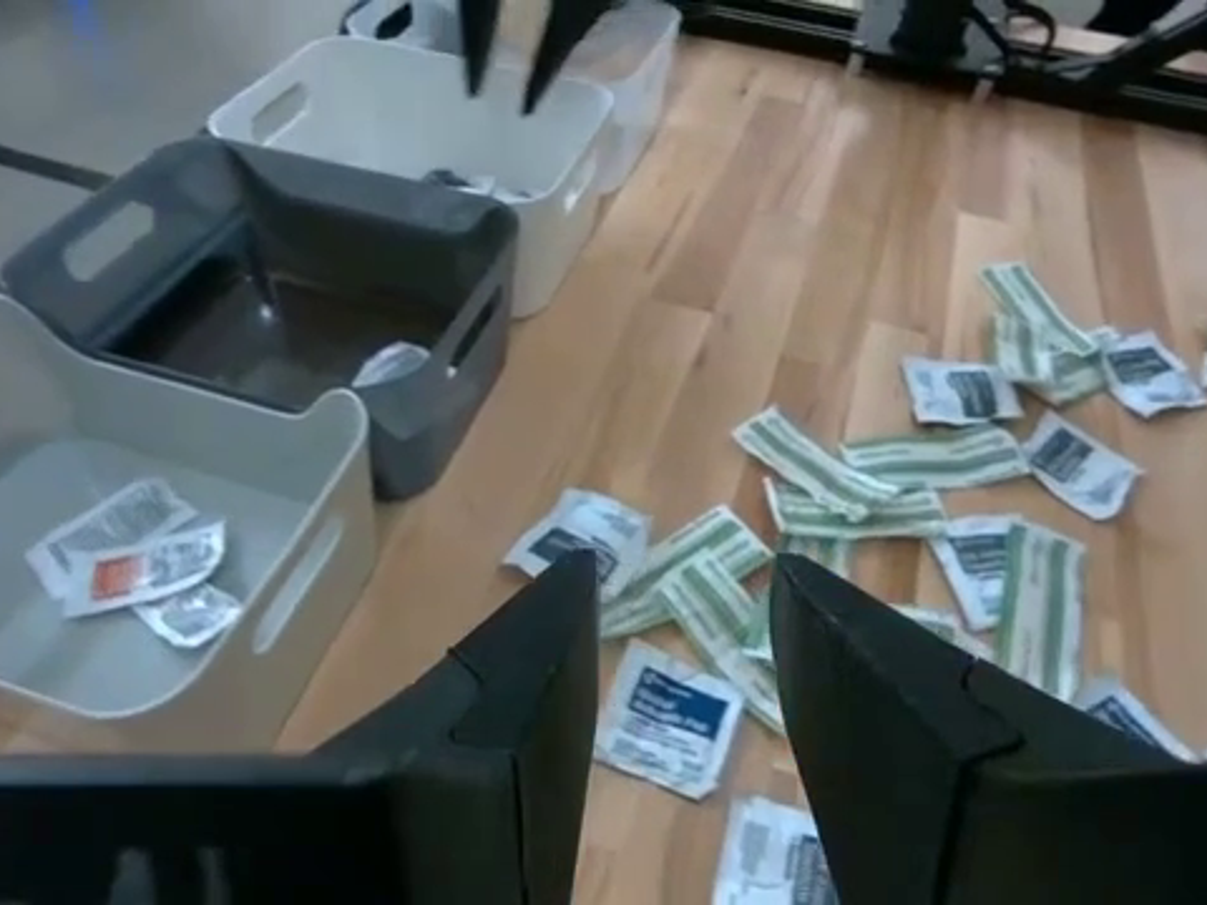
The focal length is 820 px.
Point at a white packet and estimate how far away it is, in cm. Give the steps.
Position in the image: (670, 720)
Edge pixels: (646, 778), (692, 666)
Size in pixels = √((692 - 646)² + (778 - 666)²) = 121 px
Physical size ≈ 4.6 cm
Depth = focal length × physical size / size in pixels = 820 × 4.6 / 121 = 31.2 cm
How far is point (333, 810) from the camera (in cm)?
3.4
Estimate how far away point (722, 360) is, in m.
0.445
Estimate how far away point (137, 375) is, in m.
0.334
